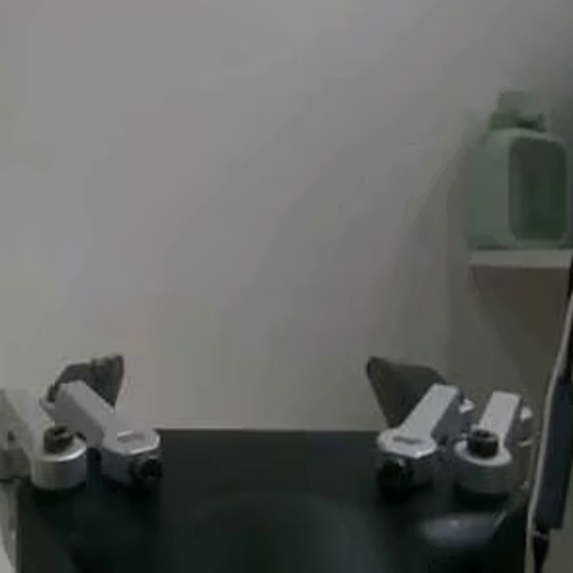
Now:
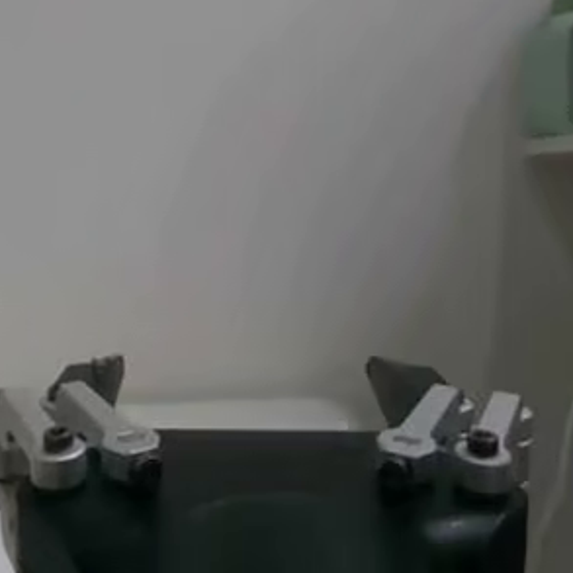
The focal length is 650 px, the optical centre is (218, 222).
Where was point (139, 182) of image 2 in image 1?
[80, 286]
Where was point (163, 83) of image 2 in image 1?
[108, 184]
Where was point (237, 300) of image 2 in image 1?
[178, 410]
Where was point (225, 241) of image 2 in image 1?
[168, 348]
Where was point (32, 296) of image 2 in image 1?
out of view
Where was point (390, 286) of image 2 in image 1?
[335, 396]
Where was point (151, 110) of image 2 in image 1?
[95, 212]
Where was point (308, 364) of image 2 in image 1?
hidden
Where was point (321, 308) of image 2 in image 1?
[265, 419]
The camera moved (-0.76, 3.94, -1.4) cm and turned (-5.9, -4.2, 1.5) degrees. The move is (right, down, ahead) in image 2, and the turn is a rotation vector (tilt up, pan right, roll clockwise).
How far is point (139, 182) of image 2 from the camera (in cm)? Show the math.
Same point in image 1: (80, 286)
Lens distortion: small
With the camera's turn undone = (80, 286) rotated by (5.9, 4.2, -1.5) degrees = (131, 221)
Shift in y = 221 - 182 = 39 px
Pixels from centre = 221 - 222 = -1 px
Depth = (focal length * move down - pixels from centre * move ahead) / shift = (650 * 3.94 - (-1) * (-1.4)) / 39 = (2561 - 1.4) / 39 = 2559.6 / 39 = 65.6 cm
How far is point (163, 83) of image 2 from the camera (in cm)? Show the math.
Same point in image 1: (108, 184)
Lens distortion: small
With the camera's turn undone = (108, 184) rotated by (5.9, 4.2, -1.5) degrees = (154, 119)
Shift in y = 119 - 83 = 36 px
Pixels from centre = 119 - 222 = -103 px
Depth = (focal length * move down - pixels from centre * move ahead) / shift = (650 * 3.94 - (-103) * (-1.4)) / 36 = (2561 - 144.2) / 36 = 2416.8 / 36 = 67.1 cm
